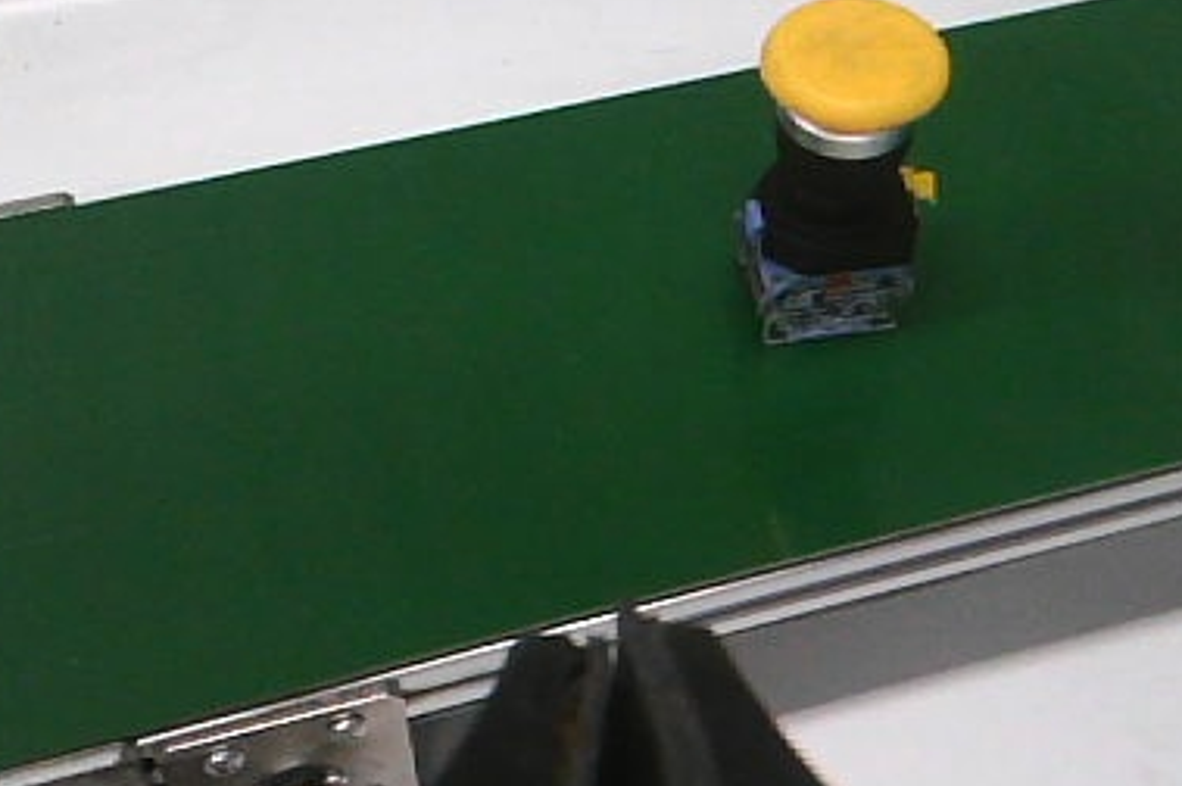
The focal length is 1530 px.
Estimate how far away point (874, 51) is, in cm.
30.5
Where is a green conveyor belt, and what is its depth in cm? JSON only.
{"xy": [148, 463], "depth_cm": 34.1}
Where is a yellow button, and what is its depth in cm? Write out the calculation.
Pixel: (856, 60)
Opposite edges: (762, 65), (949, 65)
Span in the image = 949 - 762 = 187 px
Real span ≈ 3.7 cm
Distance = focal length × real span / span in the image = 1530 × 3.7 / 187 = 30.3 cm
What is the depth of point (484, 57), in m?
0.529
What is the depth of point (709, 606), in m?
0.322
